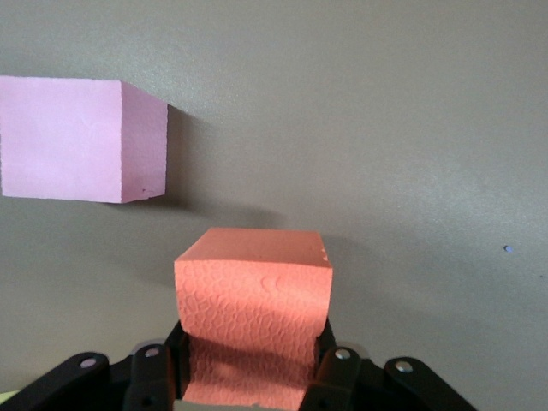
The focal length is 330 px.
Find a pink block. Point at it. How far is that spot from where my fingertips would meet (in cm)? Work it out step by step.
Where the fingertips would meet: at (255, 334), depth ≈ 16.4 cm
Pink block: at (82, 139), depth ≈ 16.1 cm
Ahead = object depth - fingertip depth = 16.1 - 16.4 = -0.3 cm
Right of the fingertips ≈ -8.5 cm
Down from the fingertips ≈ -9.7 cm
Distance = sqrt(ahead^2 + right^2 + down^2) = sqrt((-0.3)^2 + (-8.5)^2 + (-9.7)^2) = 12.9 cm
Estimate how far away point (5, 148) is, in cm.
16.3
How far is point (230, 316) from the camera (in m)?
0.12
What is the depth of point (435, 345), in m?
0.23
